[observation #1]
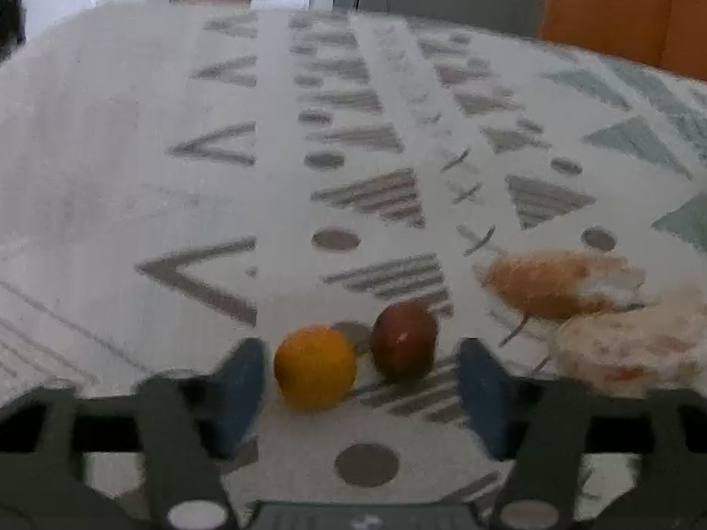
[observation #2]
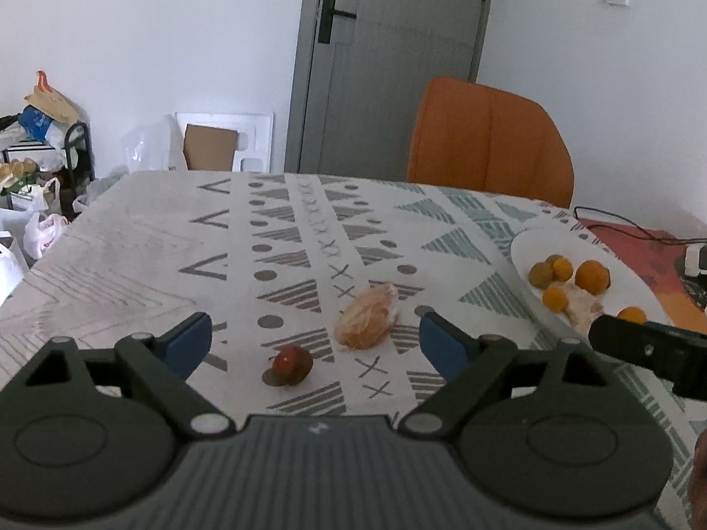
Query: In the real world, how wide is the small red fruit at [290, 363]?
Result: Looks like 0.023 m.
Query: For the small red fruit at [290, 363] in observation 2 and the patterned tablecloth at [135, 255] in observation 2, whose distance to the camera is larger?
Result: The patterned tablecloth is further away.
